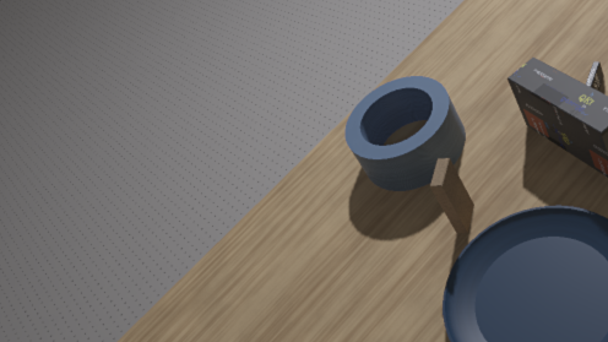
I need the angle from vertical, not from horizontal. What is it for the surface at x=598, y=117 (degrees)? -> 90 deg.
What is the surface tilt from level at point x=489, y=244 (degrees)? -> 25 deg.
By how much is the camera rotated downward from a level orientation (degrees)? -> 39 deg.
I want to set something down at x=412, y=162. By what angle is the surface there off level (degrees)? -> 90 deg.
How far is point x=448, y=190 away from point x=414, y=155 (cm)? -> 7 cm.
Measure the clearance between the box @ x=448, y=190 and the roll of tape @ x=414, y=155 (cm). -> 5 cm.
